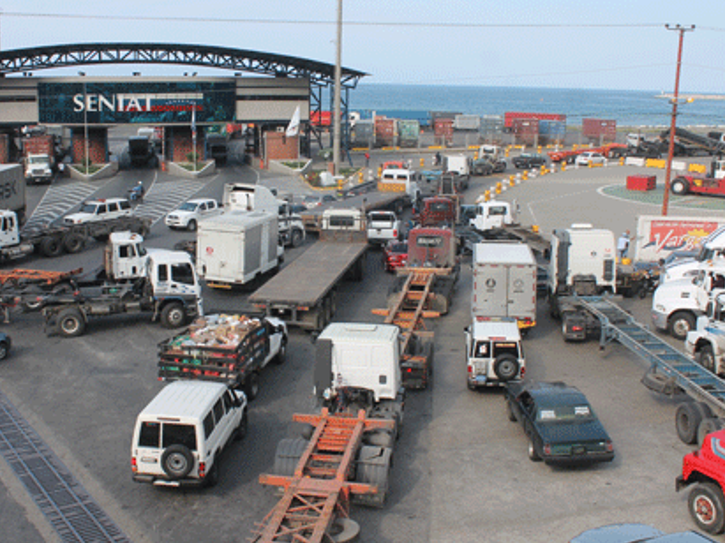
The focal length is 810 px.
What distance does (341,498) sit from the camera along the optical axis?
12655 millimetres

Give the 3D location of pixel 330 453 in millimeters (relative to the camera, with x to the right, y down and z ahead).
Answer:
(-569, 3226, 14427)

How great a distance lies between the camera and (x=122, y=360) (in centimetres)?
2138

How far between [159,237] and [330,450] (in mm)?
27746

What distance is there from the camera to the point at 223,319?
19.7m

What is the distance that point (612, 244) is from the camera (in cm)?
2690

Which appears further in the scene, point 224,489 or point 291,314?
point 291,314

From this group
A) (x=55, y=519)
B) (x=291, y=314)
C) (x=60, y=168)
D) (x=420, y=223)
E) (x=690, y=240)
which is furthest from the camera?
(x=60, y=168)

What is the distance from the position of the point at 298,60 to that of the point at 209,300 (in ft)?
152

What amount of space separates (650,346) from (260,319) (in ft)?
31.3

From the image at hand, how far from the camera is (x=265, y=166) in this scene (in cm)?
6889

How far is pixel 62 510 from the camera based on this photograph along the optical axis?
44.3 ft

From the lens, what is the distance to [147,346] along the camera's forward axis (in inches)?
896

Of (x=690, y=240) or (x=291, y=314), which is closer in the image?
(x=291, y=314)

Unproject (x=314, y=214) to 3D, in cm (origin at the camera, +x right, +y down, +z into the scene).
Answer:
(-244, -293, 4121)

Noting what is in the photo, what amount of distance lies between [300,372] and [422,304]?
513 centimetres

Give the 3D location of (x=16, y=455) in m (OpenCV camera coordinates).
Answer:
(-6.73, 3.59, 15.55)

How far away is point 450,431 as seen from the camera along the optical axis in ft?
56.7

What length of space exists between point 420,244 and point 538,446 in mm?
14017

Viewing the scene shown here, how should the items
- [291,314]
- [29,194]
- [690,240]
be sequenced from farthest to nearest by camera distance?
[29,194]
[690,240]
[291,314]

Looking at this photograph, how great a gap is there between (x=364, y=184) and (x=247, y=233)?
28.4 metres

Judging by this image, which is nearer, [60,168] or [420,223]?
[420,223]

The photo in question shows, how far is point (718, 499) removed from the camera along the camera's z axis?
13.0 metres
